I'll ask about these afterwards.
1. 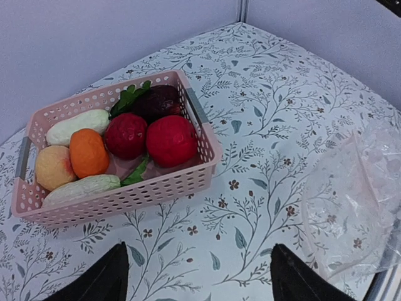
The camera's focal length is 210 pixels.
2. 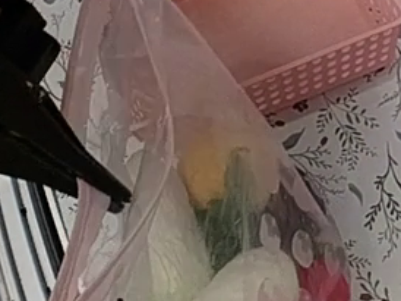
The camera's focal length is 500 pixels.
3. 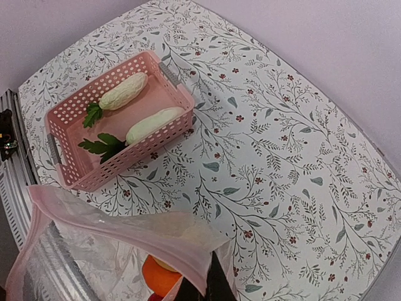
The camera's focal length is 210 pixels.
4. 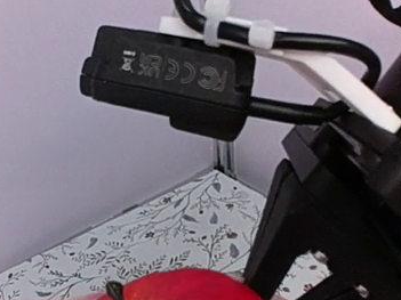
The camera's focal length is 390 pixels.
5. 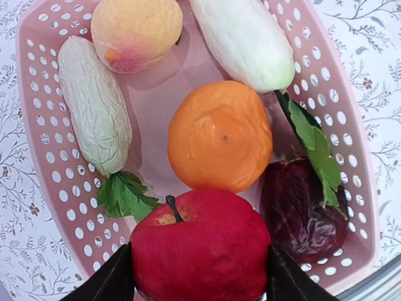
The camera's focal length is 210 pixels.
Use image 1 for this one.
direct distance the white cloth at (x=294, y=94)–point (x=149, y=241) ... 42 centimetres
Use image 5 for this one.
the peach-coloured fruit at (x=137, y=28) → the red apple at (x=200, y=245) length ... 13 centimetres
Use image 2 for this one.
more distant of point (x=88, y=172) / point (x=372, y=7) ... point (x=372, y=7)
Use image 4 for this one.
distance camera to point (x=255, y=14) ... 60 centimetres
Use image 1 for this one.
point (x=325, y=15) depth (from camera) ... 52 centimetres
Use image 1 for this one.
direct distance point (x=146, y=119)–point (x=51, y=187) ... 19 centimetres
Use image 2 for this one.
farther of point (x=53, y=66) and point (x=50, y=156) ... point (x=53, y=66)
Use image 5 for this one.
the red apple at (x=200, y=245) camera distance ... 7 centimetres
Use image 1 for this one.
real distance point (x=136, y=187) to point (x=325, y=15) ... 73 centimetres
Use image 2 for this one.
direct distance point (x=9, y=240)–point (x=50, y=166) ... 37 centimetres
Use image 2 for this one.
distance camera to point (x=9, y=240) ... 52 centimetres
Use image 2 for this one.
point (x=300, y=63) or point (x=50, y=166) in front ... point (x=50, y=166)
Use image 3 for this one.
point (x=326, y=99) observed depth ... 47 centimetres
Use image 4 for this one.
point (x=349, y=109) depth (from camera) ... 12 centimetres
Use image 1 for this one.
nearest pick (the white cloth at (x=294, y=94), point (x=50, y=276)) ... point (x=50, y=276)
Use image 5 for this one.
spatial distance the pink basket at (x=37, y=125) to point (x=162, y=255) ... 13 centimetres
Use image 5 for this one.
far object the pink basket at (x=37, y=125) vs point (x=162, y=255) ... the pink basket at (x=37, y=125)
